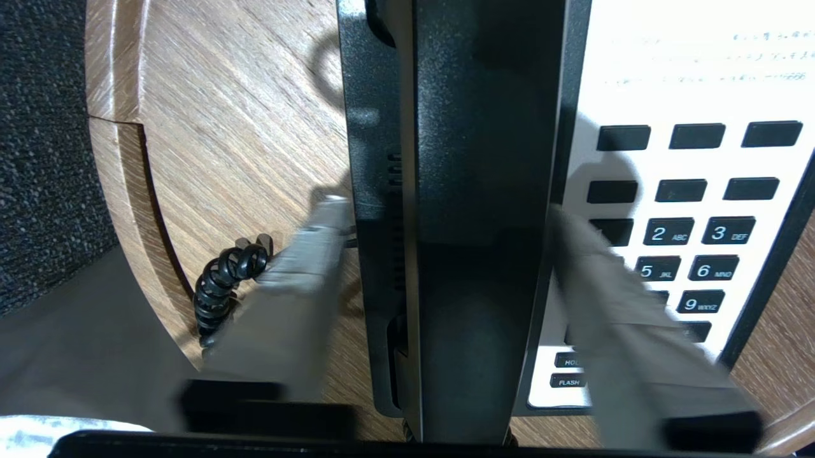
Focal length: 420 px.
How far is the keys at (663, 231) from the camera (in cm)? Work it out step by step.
Actual span ≈ 1.5 cm
Opposite edges: (645, 231), (691, 231)
Span in the image = 691 − 645 = 46 px
Distance = focal length × actual span / span in the image = 420 × 1.5 / 46 = 13.7 cm
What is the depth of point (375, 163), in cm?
13.9
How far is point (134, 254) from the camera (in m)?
0.197
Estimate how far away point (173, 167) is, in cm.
18.4
